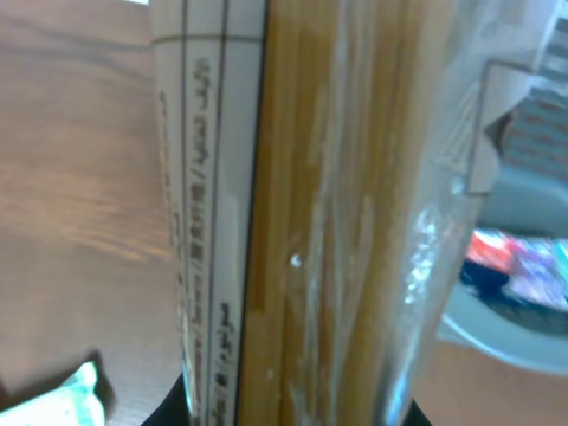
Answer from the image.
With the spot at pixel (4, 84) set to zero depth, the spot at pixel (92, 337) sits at -6.4cm.
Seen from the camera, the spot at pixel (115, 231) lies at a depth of 40.9cm.
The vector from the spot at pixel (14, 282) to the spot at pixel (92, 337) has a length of 9.9cm.
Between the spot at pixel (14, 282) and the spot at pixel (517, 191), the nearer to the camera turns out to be the spot at pixel (14, 282).
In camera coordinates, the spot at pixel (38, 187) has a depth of 40.4cm.
